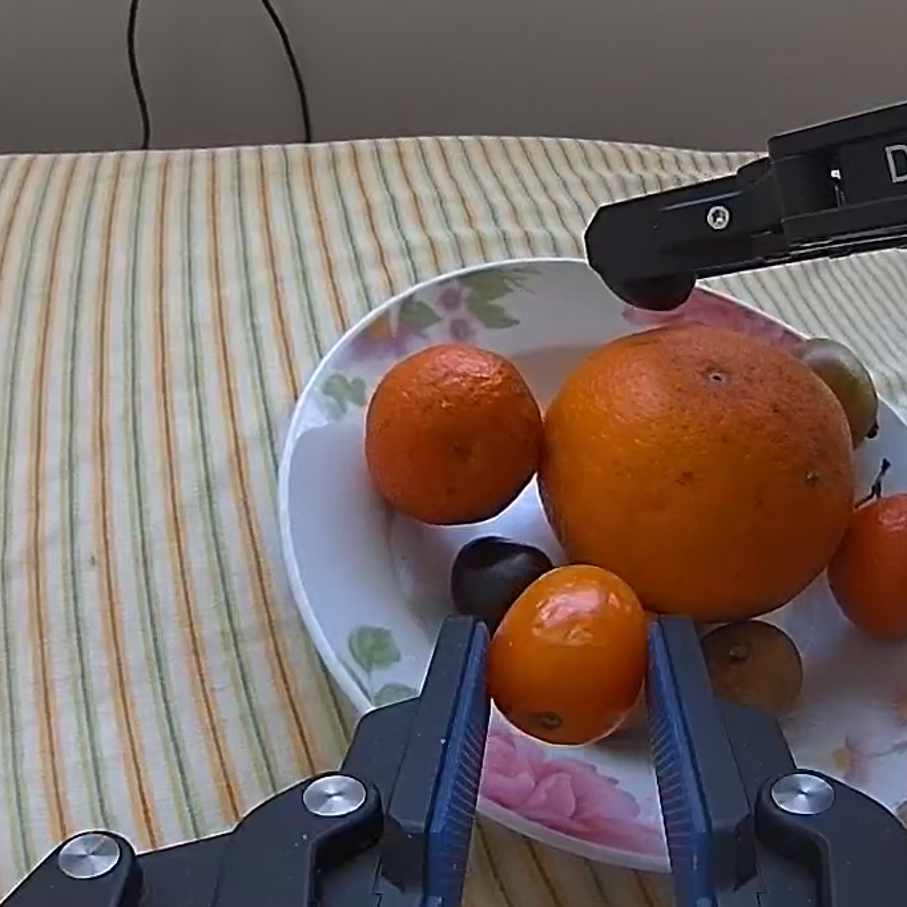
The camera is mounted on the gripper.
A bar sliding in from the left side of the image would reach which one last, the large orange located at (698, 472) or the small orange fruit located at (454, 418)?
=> the large orange
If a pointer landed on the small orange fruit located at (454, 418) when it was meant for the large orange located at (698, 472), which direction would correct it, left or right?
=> right
